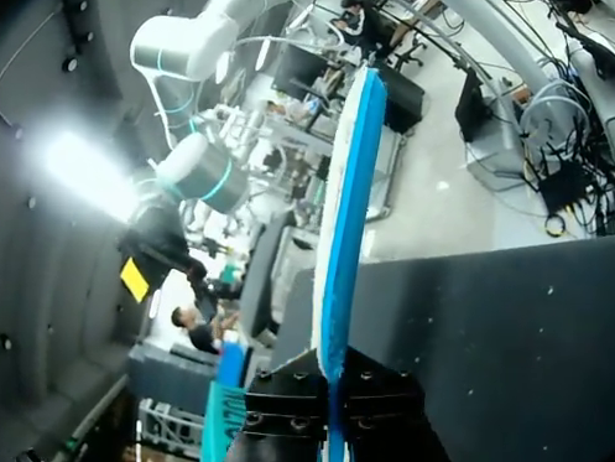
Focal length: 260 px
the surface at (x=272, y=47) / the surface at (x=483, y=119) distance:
546.6 cm
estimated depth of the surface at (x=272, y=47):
463.3 cm
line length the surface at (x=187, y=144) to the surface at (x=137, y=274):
26.5 cm
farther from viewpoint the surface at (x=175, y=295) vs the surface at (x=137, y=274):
the surface at (x=175, y=295)
